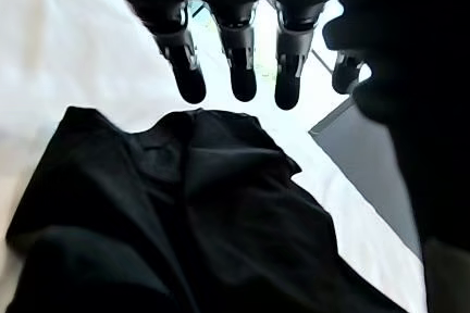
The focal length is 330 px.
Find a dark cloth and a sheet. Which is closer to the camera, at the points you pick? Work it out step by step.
Dark cloth: pixel (213, 255), depth: about 16.8 cm
Sheet: pixel (17, 29), depth: about 25.7 cm
Compare the depths: 16.8 < 25.7
Closer: dark cloth
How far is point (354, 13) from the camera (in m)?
0.064
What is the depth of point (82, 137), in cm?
16.6
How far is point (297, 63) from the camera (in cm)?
15.7
